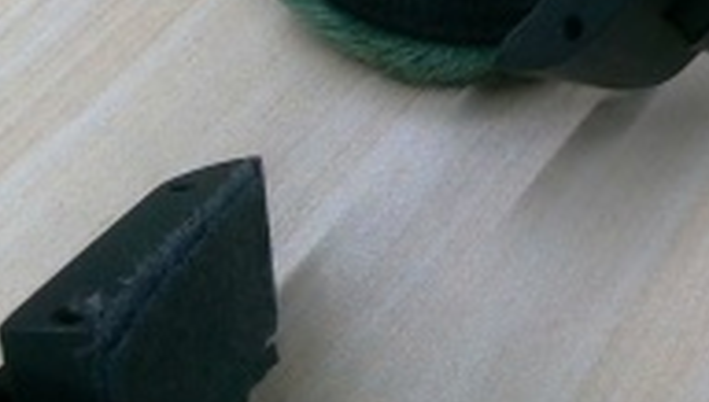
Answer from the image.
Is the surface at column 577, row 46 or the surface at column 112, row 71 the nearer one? The surface at column 577, row 46
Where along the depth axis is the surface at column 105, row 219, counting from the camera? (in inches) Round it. 5 inches
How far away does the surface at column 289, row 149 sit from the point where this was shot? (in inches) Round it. 5 inches
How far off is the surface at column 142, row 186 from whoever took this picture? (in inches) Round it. 5 inches
